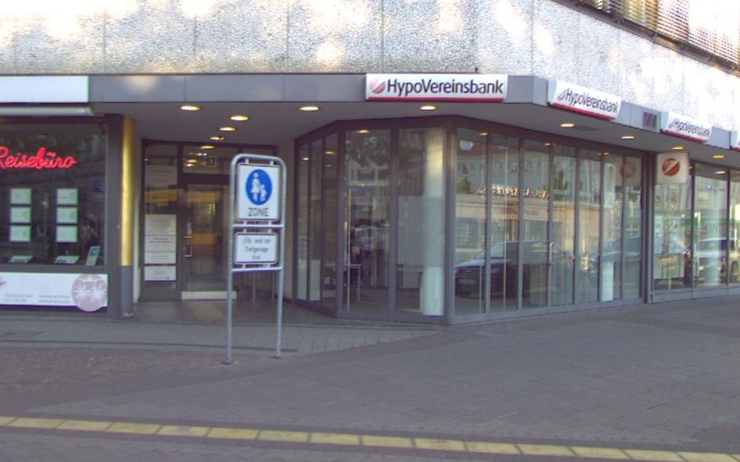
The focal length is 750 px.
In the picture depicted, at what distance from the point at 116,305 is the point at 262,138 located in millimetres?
4686

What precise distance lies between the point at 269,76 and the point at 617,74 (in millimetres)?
6718

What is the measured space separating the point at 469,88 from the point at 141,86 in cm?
434

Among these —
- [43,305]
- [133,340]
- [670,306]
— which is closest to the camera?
[133,340]

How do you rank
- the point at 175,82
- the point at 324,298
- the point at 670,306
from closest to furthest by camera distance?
the point at 175,82
the point at 324,298
the point at 670,306

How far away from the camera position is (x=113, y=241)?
10998 mm

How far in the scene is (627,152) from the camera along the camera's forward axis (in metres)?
15.3

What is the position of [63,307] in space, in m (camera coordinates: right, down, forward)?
(-4.66, 1.12, 10.96)

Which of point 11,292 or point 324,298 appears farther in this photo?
point 324,298

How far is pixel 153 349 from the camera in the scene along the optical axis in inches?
326

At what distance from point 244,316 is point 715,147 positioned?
10.3 meters

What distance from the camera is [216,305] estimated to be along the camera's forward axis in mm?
12848

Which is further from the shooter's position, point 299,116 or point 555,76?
point 299,116

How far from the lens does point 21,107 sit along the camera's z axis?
32.5 feet

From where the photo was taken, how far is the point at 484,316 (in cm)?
1179

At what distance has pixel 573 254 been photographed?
14.4 meters

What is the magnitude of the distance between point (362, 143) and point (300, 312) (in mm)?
4472

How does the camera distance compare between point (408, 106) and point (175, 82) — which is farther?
point (408, 106)

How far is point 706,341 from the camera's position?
10519mm

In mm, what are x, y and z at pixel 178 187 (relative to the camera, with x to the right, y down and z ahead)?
(-3732, -811, 14344)

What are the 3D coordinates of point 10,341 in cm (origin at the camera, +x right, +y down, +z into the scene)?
(-431, 128, 859)

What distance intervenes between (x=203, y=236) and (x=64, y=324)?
41.3 feet

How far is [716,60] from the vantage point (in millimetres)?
16796
